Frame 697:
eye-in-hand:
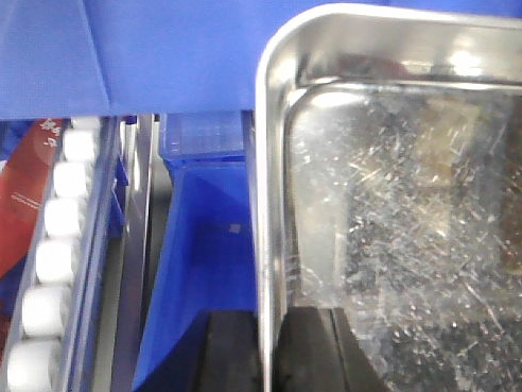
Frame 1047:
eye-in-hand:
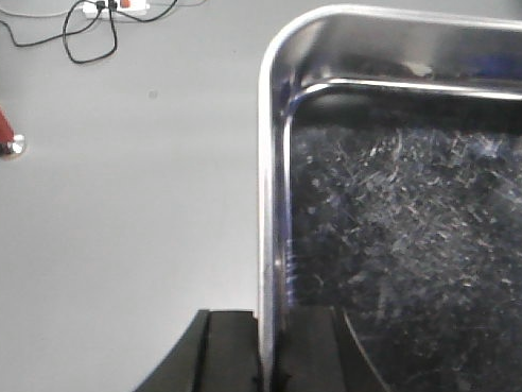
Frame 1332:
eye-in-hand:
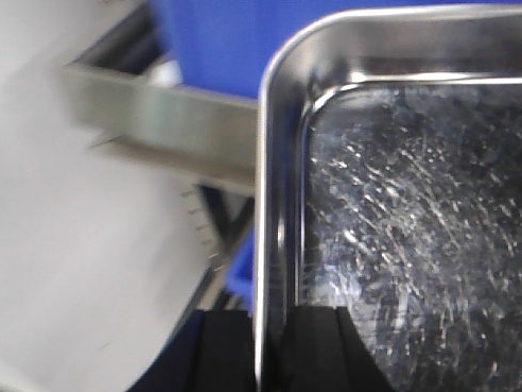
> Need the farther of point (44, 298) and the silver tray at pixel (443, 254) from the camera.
point (44, 298)
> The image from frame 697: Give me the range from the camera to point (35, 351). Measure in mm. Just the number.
286
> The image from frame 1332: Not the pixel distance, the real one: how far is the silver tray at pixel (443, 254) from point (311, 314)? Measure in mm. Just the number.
63
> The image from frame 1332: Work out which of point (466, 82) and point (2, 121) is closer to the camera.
point (466, 82)
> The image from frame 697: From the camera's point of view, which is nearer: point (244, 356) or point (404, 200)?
point (244, 356)
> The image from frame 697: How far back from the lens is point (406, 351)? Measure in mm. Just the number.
168
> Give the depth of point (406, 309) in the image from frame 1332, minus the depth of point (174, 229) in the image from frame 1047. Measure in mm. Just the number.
-1274
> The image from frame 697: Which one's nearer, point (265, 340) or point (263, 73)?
point (265, 340)
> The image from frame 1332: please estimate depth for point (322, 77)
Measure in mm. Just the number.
177
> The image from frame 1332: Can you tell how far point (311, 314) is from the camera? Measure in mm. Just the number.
104
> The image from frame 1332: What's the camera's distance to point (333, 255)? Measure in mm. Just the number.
151
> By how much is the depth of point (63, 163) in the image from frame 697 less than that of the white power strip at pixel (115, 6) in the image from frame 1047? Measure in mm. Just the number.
1809
